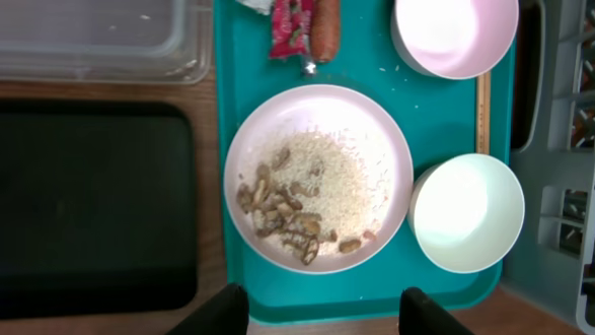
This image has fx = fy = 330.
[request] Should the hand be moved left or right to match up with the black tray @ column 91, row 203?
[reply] Left, I think.
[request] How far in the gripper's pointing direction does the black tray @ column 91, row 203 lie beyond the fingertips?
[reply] 20.3 centimeters.
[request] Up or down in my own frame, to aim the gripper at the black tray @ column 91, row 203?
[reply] You'd move down.
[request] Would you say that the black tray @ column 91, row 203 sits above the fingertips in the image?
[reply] Yes.
